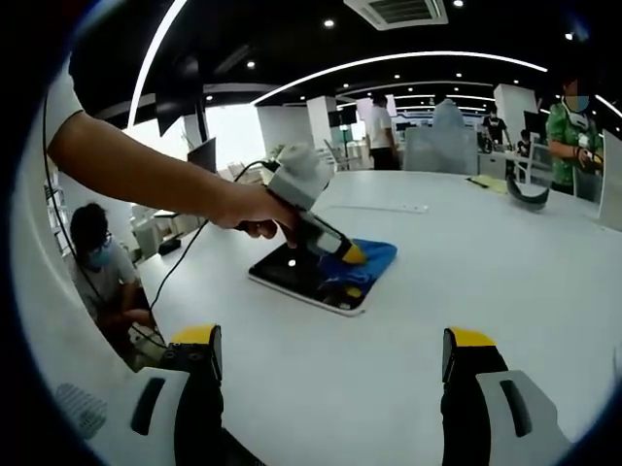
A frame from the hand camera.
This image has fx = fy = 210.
What's the depth of the spot at pixel x=322, y=204 in this frame? (Unit: inches)
=> 26.8
What's the depth of the spot at pixel x=326, y=412 in this frame? (Unit: inches)
=> 5.3
What's the depth of the spot at pixel x=280, y=158 in this frame? (Unit: inches)
=> 9.5
